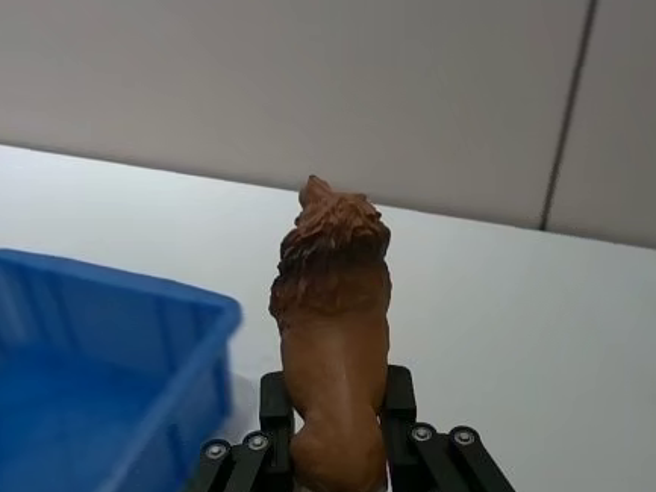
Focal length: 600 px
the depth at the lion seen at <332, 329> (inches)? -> 6.2 in
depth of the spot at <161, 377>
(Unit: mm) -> 372 mm
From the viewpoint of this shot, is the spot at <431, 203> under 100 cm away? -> Yes
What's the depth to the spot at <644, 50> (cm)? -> 42.6 cm
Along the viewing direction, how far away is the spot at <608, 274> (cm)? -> 46.7 cm
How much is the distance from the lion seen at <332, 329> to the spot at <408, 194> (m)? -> 0.405 m
